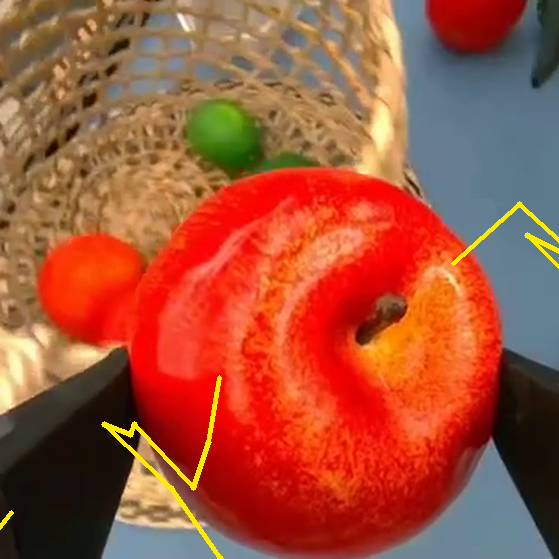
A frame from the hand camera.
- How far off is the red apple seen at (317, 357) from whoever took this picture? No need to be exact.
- 8 centimetres
